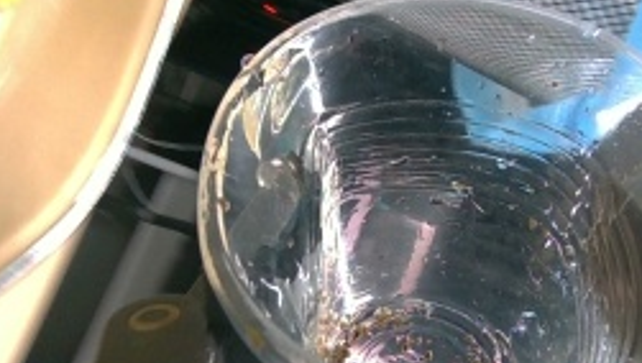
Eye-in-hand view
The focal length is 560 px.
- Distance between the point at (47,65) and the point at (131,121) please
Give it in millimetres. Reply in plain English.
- In the real scene, the point at (47,65) and the point at (131,121) are separated by 22 millimeters, point to point.
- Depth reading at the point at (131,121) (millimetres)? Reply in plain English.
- The range from the camera to the point at (131,121) is 149 millimeters.
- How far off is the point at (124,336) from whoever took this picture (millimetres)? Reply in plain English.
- The camera sees the point at (124,336) at a depth of 70 millimeters.
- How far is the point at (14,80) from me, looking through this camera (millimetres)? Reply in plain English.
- The point at (14,80) sits 137 millimeters from the camera.
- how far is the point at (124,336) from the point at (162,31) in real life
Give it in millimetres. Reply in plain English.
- Straight-line distance, the point at (162,31) to the point at (124,336): 97 millimeters.
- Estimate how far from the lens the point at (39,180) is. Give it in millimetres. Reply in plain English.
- The point at (39,180) appears at a camera distance of 137 millimeters.
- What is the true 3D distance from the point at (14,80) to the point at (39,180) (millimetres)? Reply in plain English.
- distance from the point at (14,80) to the point at (39,180) is roughly 23 millimeters
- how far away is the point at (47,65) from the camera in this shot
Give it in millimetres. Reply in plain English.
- The point at (47,65) has a depth from the camera of 140 millimeters.
